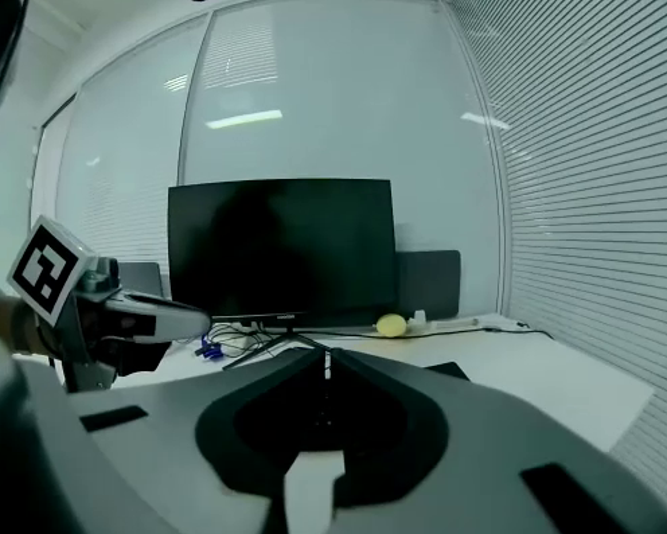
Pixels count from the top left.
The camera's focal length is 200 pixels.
the surface at column 287, row 85 observed depth: 0.611m.
the surface at column 277, row 205 distance from viewpoint: 0.495m.
the surface at column 433, row 92 range from camera: 0.600m.
depth of the surface at column 457, row 163: 0.638m.
3D dist the surface at column 277, row 205 to the surface at column 335, row 159: 0.306m.
the surface at column 241, row 363 camera distance: 0.472m.
the surface at column 335, row 159 depth estimate: 0.651m.
